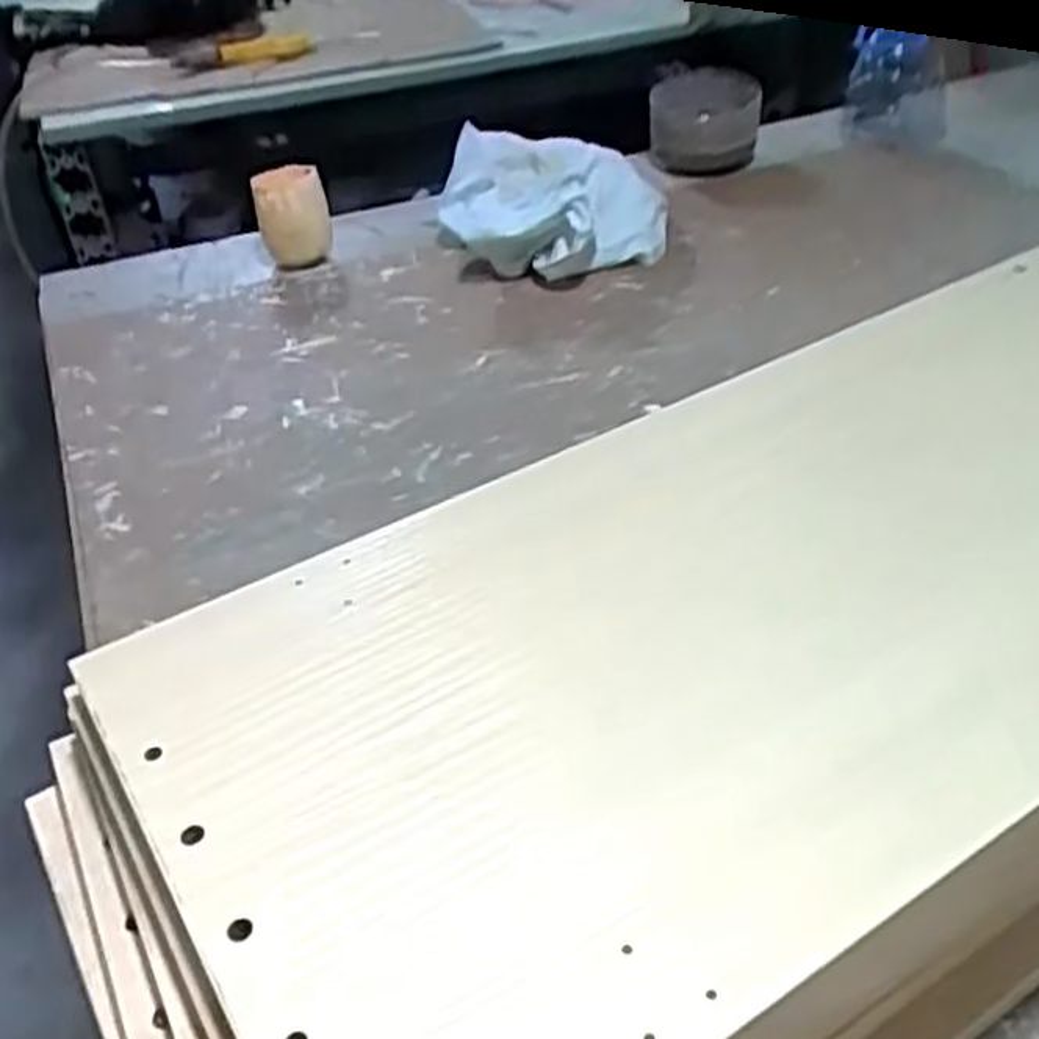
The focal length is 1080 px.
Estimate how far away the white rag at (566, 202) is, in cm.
87.9
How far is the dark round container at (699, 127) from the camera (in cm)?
99.4
